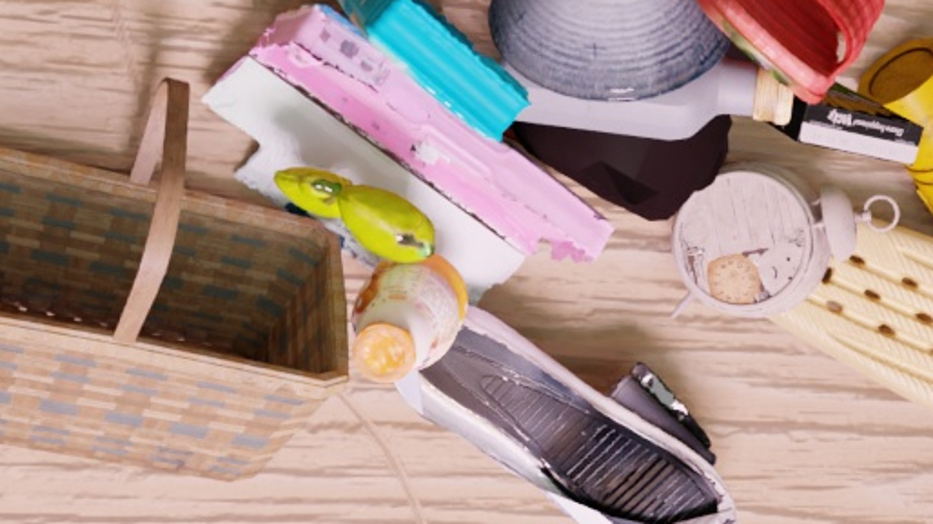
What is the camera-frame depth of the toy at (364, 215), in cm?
95.9
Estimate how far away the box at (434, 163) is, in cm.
100.3
